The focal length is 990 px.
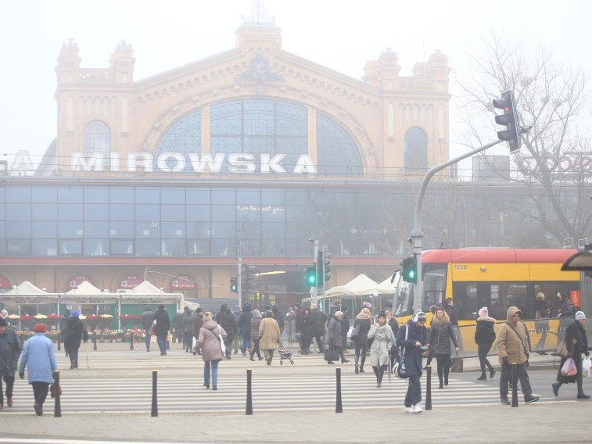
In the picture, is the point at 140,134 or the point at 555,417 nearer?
the point at 555,417

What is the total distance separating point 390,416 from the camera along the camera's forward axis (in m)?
16.5

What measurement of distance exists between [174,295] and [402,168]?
101ft

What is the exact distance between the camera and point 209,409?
1805cm

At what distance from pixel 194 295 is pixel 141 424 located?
52.4 m

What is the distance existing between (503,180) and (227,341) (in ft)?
133

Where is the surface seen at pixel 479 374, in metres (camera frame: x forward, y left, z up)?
(24.98, -4.63, -3.85)

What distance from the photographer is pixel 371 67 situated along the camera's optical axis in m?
78.4

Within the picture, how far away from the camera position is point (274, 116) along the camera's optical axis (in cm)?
7231

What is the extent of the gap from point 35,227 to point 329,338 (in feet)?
135

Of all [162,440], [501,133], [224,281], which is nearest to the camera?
[162,440]

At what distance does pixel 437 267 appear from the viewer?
32.0 metres

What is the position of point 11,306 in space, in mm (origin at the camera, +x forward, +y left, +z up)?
(45630, 13107, -3907)

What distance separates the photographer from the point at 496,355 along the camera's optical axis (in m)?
26.4

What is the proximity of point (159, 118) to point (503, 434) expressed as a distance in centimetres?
6049

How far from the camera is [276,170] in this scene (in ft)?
228

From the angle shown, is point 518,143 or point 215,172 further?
point 215,172

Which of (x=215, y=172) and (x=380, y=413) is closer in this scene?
(x=380, y=413)

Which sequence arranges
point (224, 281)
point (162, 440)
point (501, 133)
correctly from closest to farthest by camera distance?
point (162, 440), point (501, 133), point (224, 281)

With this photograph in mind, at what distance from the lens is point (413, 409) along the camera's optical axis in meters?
16.6

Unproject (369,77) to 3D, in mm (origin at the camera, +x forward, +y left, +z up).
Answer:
(78248, -5805, 11394)

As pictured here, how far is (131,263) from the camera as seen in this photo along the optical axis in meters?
65.8

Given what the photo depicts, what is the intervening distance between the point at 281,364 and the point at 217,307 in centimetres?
3533
